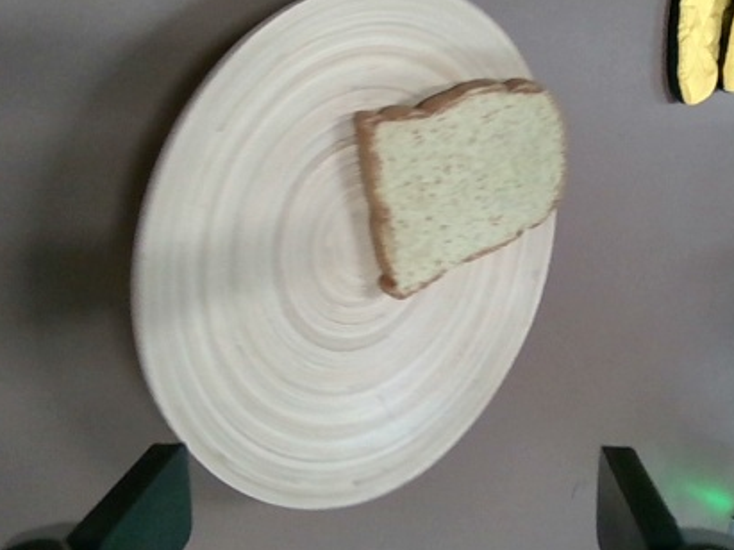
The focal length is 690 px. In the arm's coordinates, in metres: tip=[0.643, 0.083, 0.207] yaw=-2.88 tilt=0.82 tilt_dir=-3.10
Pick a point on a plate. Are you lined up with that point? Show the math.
Plate: at (315, 388)
Where the gripper would land if lowered straight down: (69, 289)
Offset right in the image ≈ 0.120 m
Offset up in the image ≈ -0.089 m
Image right, in the arm's axes = (cos(yaw), sin(yaw)) = (cos(-2.88), sin(-2.88)) = (-0.966, -0.259)
Image up, in the arm's axes = (-sin(yaw), cos(yaw)) = (0.259, -0.966)
Move = offset right · image right + offset up · image up = 0.120 · (-0.966, -0.259) + (-0.089) · (0.259, -0.966) = (-0.139, 0.055) m
Target = tip + move = (0.643, 0.083) + (-0.139, 0.055) = (0.504, 0.138) m
Length of the move = √((-0.139)² + 0.055²) = 0.149 m
Lined up (within 0.02 m)? 0.149 ≥ 0.02, so no
